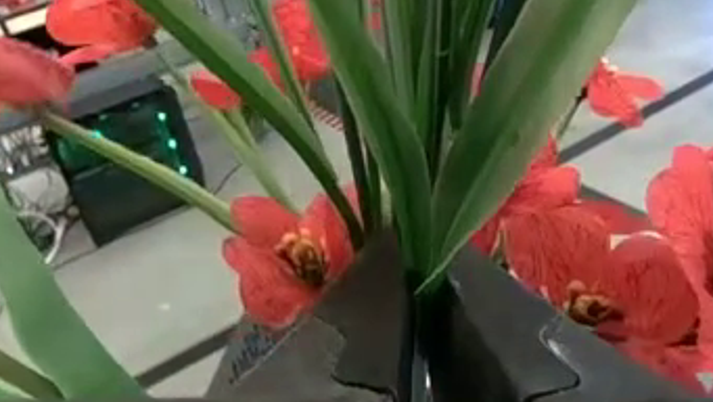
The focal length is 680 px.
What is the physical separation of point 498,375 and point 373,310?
0.62 inches

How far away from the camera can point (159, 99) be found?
270.6 centimetres

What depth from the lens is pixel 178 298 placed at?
228.4cm

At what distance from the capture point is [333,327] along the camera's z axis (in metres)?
0.073

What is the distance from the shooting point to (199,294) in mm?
2276

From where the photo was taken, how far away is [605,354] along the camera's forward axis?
6.7 cm

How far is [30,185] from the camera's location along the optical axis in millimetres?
2996

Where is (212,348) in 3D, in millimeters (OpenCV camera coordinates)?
(-423, 428, 2021)

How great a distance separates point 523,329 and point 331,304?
0.85 inches

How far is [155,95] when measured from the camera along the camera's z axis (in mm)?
2693

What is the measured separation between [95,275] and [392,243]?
2662 mm

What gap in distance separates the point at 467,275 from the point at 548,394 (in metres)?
0.029

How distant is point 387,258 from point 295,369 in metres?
0.032

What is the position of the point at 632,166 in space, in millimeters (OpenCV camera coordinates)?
(934, -119, 2294)

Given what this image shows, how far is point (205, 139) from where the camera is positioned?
3354 mm

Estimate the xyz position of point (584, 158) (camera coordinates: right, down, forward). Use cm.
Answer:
(81.0, -15.4, 240.9)

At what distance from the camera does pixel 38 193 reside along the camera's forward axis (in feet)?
9.780
